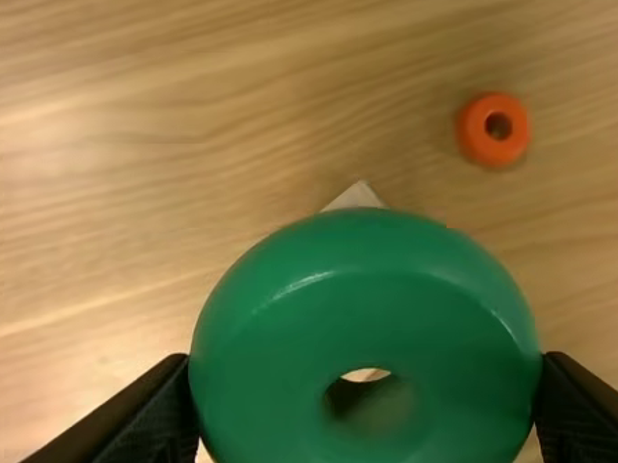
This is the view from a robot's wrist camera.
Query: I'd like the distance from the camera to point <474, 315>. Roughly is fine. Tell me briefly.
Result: Roughly 8cm from the viewpoint.
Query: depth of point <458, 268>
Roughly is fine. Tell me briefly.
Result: Somewhere near 8cm.
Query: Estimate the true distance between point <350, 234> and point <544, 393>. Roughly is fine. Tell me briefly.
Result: About 4cm apart.
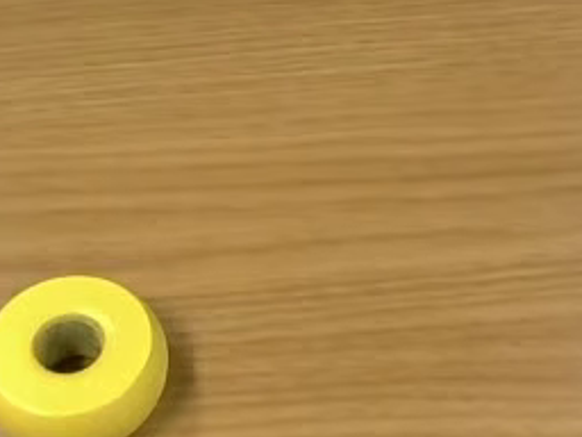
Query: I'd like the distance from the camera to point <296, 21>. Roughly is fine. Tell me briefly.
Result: Roughly 36cm from the viewpoint.
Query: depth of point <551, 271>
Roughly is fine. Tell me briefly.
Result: Somewhere near 27cm.
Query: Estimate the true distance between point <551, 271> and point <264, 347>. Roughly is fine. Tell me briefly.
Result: About 9cm apart.
